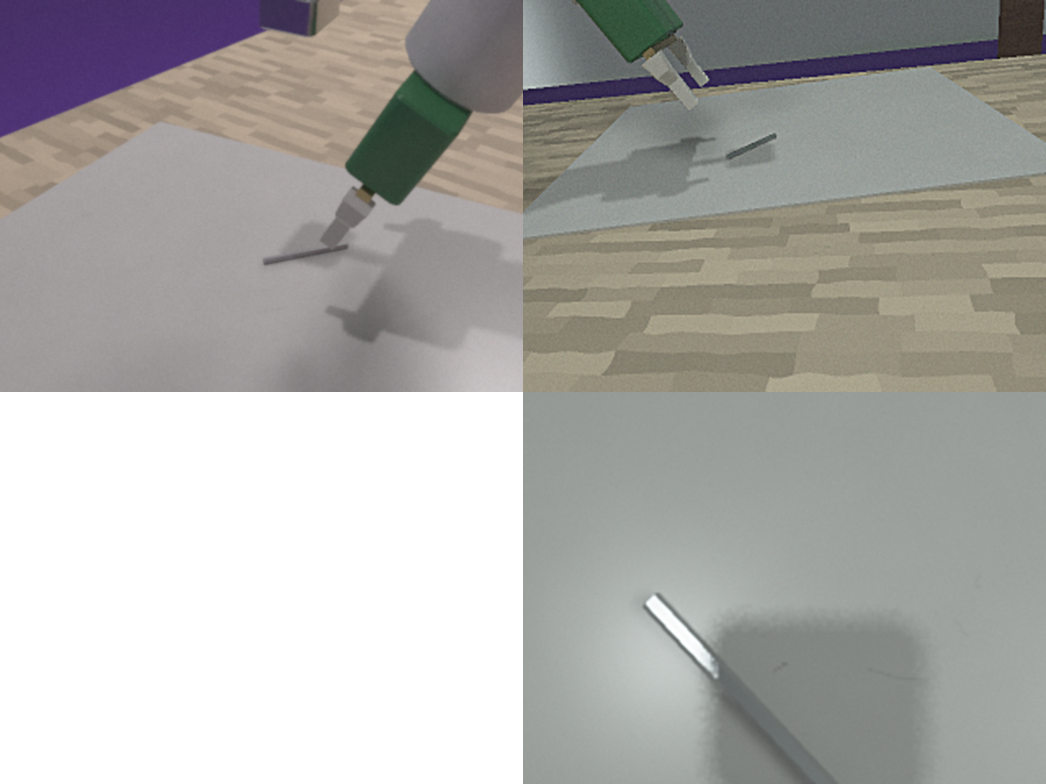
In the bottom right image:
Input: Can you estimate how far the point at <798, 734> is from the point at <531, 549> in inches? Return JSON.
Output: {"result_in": 3.1}
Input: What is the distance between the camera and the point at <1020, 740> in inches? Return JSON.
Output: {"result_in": 6.9}
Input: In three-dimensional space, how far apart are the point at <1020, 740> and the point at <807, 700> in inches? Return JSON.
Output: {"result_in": 2.1}
